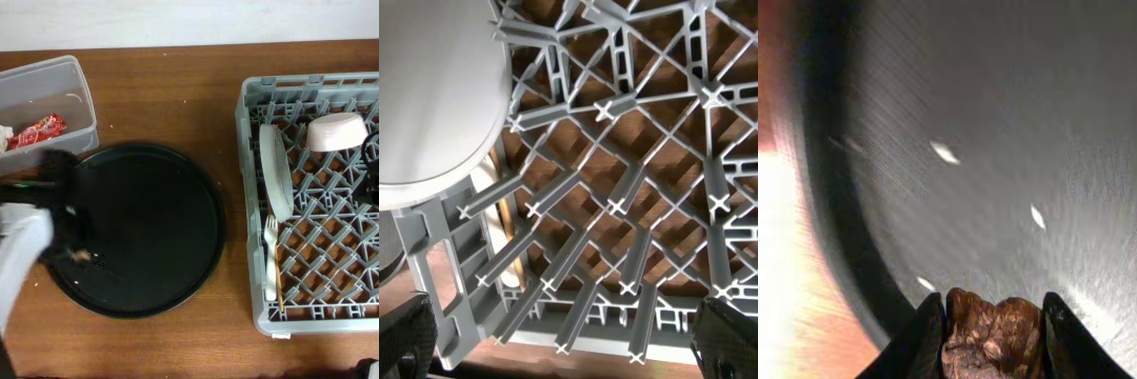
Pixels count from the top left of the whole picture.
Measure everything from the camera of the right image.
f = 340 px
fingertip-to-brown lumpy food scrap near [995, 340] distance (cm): 1.4
